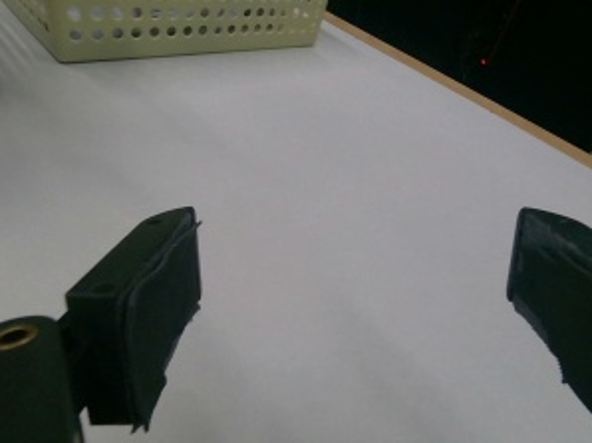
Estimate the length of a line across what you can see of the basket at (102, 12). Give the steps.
Physical span ≈ 27.5 cm
Edges: (16, 13), (322, 13)
Span in the image = 322 - 16 = 306 px
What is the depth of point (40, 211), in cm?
20.5
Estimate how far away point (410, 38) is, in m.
1.64
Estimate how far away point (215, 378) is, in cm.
16.2
